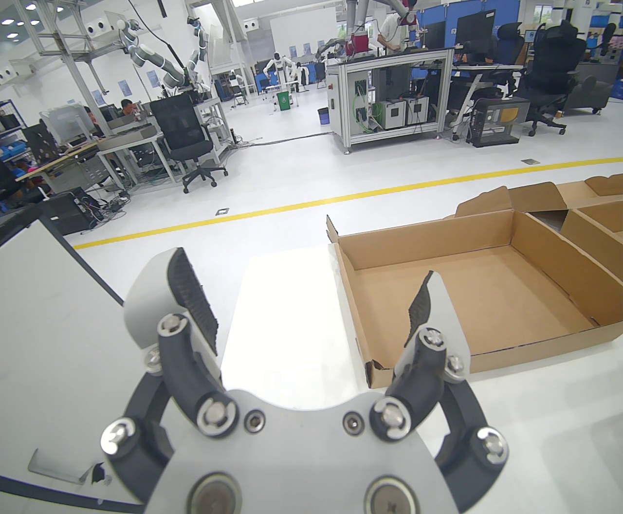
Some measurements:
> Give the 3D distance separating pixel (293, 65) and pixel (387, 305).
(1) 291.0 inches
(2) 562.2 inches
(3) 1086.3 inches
1
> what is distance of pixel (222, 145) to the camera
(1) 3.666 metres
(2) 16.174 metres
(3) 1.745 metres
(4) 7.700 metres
1
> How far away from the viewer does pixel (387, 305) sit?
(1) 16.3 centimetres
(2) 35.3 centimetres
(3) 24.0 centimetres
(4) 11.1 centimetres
2
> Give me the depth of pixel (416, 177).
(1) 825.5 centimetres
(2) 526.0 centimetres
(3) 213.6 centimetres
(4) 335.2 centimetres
3
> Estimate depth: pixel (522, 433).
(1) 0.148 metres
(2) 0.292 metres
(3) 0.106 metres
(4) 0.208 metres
4
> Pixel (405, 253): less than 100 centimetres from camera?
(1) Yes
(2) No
1
